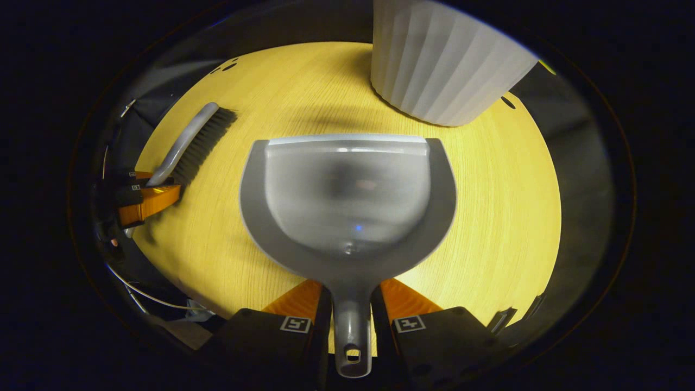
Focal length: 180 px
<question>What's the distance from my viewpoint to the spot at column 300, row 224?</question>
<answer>15.9cm.</answer>
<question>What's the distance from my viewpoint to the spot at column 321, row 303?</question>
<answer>8.8cm.</answer>
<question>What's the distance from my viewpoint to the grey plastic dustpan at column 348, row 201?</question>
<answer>16.4cm.</answer>
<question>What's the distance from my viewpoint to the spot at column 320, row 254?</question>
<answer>14.7cm.</answer>
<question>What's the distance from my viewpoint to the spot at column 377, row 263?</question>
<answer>13.6cm.</answer>
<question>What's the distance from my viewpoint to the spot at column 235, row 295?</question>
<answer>14.6cm.</answer>
